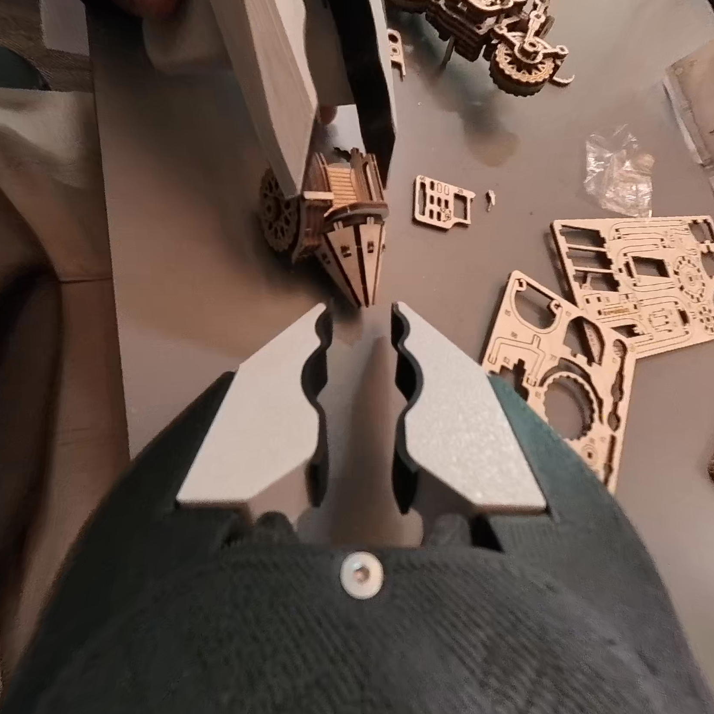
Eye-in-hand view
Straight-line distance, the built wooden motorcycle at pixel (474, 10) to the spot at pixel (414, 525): 26.5 cm.
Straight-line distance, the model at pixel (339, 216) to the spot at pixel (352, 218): 0.5 cm.
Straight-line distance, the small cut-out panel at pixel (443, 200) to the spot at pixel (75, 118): 25.0 cm.
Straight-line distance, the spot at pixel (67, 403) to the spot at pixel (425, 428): 18.7 cm.
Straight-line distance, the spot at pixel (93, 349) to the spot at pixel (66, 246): 6.0 cm.
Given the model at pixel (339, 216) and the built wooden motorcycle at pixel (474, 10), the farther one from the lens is the built wooden motorcycle.
